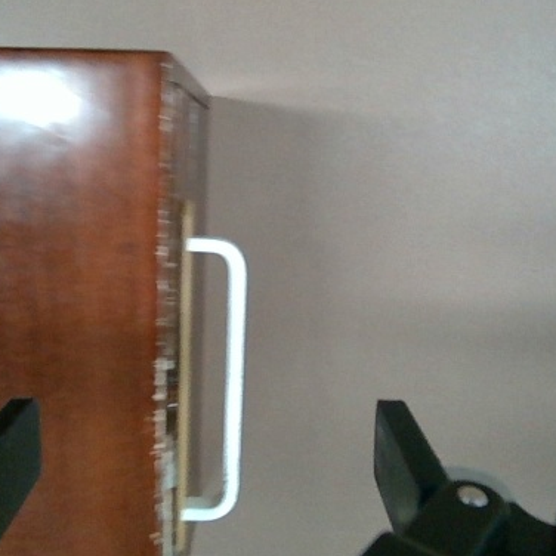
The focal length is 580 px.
Prompt: Is the fingertip distance to the handle at (206,244) shorter than 10 cm? Yes or no?
Response: No.

